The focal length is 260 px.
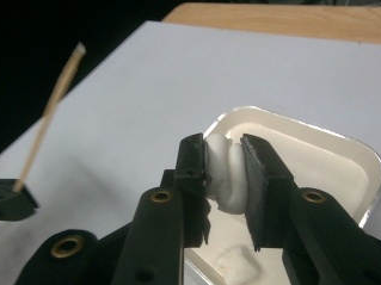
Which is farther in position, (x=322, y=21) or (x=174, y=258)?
(x=322, y=21)

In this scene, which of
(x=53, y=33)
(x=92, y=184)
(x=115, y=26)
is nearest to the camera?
(x=92, y=184)

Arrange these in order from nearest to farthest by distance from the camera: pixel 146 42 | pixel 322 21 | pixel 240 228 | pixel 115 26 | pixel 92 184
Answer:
pixel 240 228
pixel 92 184
pixel 322 21
pixel 146 42
pixel 115 26

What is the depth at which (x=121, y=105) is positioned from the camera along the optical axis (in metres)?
0.39

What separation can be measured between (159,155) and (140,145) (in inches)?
1.43

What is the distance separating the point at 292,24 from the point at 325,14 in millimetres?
45

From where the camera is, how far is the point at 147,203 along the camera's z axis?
68 mm

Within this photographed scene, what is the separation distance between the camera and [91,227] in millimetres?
276

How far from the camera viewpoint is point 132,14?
33.36 inches

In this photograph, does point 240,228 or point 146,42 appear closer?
point 240,228

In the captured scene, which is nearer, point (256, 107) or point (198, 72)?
point (256, 107)

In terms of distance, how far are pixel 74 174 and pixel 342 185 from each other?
0.990ft

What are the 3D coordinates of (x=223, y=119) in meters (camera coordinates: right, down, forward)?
(0.035, -0.023, 0.268)

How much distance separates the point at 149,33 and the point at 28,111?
50.2cm

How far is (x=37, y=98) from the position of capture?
0.78 metres

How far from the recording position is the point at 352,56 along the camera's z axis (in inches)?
10.69

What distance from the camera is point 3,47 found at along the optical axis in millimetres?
685

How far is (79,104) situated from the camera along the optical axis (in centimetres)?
44.5

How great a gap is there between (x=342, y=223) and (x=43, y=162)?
0.41 meters

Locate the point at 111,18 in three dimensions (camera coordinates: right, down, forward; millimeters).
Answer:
(-250, -395, 828)

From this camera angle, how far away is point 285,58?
310mm

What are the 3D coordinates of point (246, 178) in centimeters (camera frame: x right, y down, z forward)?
(2.0, 1.3, 9.3)

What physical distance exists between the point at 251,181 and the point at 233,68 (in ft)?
0.91
